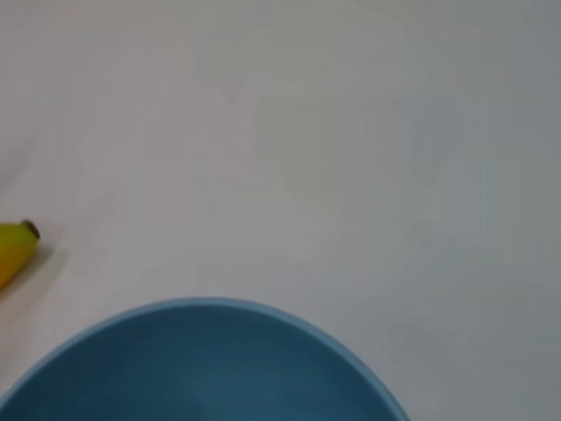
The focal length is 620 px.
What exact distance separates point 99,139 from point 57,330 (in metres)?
0.126

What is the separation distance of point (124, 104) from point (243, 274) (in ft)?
0.516

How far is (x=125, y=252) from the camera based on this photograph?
332 mm

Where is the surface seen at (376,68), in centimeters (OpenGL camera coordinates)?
(5.6, 8.2, -36.1)

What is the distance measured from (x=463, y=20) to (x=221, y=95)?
0.150 m

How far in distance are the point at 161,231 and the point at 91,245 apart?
4.1cm

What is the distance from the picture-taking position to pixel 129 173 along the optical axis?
0.364m

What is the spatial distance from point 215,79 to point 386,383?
0.219 metres

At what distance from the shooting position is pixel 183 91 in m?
0.391

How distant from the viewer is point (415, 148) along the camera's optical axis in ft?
1.061

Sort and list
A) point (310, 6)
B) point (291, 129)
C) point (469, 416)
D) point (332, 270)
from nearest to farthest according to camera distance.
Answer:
1. point (469, 416)
2. point (332, 270)
3. point (291, 129)
4. point (310, 6)

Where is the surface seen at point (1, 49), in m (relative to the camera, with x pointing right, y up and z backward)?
(-0.207, 0.120, -0.463)

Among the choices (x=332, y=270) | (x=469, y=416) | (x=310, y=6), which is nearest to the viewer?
(x=469, y=416)

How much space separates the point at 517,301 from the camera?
0.876 ft

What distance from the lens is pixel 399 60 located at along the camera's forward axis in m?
0.361

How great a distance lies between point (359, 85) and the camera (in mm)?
357

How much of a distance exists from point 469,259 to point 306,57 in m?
0.167

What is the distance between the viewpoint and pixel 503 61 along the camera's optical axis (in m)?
0.341

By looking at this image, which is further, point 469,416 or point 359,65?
point 359,65

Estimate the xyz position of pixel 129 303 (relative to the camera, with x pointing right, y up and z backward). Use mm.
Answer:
(-77, -47, -314)

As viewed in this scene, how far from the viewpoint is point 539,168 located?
0.984 feet

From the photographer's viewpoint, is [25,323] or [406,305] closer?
[406,305]
